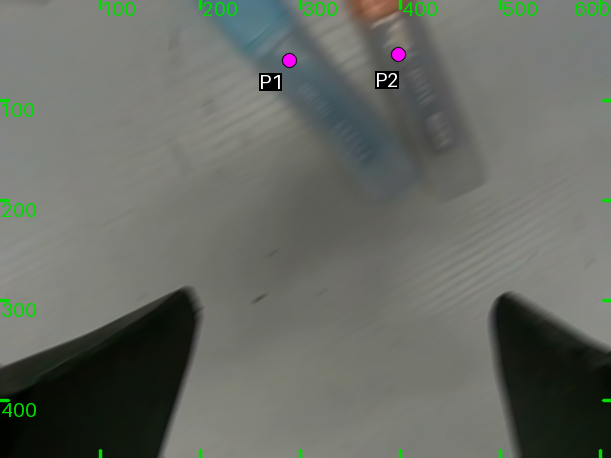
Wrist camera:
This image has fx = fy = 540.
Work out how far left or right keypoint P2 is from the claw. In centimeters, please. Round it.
right by 2

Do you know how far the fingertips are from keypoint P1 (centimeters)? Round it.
10

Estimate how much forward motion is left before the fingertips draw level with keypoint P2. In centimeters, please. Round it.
10

